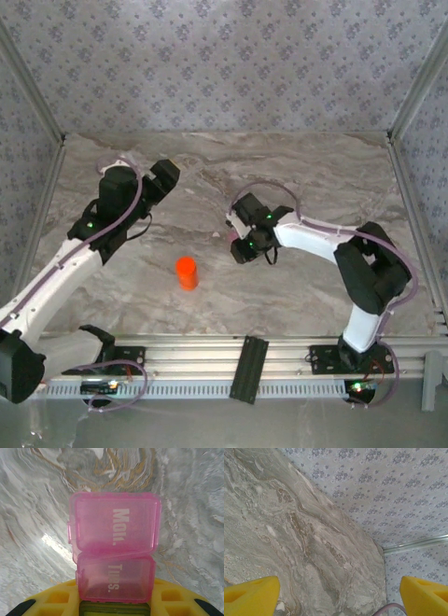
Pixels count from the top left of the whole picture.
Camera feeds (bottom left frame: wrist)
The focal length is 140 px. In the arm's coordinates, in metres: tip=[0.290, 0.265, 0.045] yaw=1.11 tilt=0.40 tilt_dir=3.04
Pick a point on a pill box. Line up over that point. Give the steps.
Pill box: pixel (115, 553)
Spot straight below the gripper: (114, 583)
Offset right in the image ≈ 0.004 m
Offset up in the image ≈ 0.025 m
Image right, in the arm's axes = (cos(yaw), sin(yaw)) = (cos(1.11), sin(1.11)) = (0.445, 0.896)
Image up, in the arm's axes = (-sin(yaw), cos(yaw)) = (-0.896, 0.445)
Move = offset right · image right + offset up · image up = 0.004 · (0.445, 0.896) + 0.025 · (-0.896, 0.445) = (-0.021, 0.015) m
Target = tip + move = (0.290, 0.265) + (-0.021, 0.015) = (0.269, 0.280) m
Distance to move = √((-0.021)² + 0.015²) = 0.026 m
Lined up before moving (within 0.02 m)? 0.026 ≥ 0.02, so no
